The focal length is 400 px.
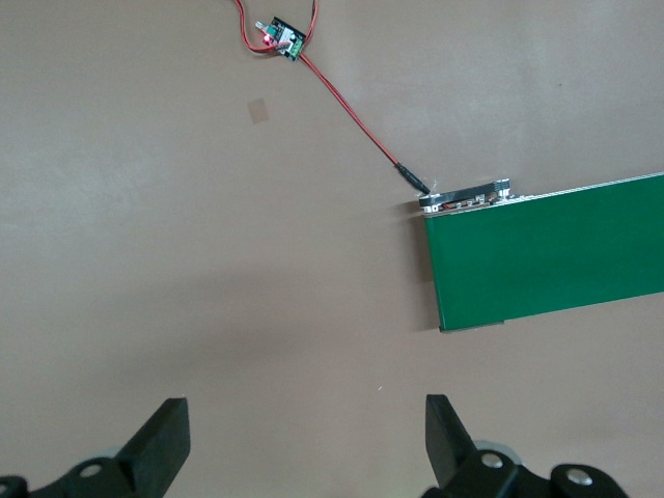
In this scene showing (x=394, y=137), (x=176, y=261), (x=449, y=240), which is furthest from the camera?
(x=176, y=261)

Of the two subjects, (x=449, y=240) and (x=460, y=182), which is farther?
(x=460, y=182)

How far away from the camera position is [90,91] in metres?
0.541

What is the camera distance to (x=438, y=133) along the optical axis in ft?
1.780

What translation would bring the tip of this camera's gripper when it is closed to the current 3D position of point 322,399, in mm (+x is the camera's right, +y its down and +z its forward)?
(-10, 162, 452)

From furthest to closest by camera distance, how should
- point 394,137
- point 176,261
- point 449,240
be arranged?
point 176,261 > point 394,137 > point 449,240

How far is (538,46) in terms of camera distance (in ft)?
1.709

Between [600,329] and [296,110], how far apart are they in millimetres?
541

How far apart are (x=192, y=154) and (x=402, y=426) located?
1.675 ft

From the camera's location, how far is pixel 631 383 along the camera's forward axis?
0.603 m

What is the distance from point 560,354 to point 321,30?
0.572 m

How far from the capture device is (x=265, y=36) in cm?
52.1

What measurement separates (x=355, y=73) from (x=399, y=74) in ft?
0.194

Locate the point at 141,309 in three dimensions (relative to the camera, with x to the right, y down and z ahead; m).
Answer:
(-0.288, 0.083, 0.595)

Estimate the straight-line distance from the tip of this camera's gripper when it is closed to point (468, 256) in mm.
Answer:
386

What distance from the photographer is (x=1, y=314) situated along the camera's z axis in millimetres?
599

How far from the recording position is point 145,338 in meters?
0.603

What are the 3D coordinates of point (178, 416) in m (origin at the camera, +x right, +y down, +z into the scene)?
(-0.055, 0.058, 0.141)

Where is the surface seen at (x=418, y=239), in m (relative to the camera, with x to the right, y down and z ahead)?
(0.118, -0.020, 0.569)

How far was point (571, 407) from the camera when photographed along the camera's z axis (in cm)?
61.1

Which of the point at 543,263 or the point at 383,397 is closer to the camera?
the point at 543,263

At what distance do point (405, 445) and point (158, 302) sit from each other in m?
0.438

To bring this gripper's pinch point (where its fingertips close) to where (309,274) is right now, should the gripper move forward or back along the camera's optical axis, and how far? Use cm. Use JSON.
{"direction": "forward", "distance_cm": 41.7}

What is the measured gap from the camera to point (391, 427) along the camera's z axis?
62.3 centimetres

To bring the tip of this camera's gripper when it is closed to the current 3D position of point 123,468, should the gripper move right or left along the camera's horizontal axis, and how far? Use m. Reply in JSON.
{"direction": "left", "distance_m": 0.048}

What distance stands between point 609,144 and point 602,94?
6.7cm
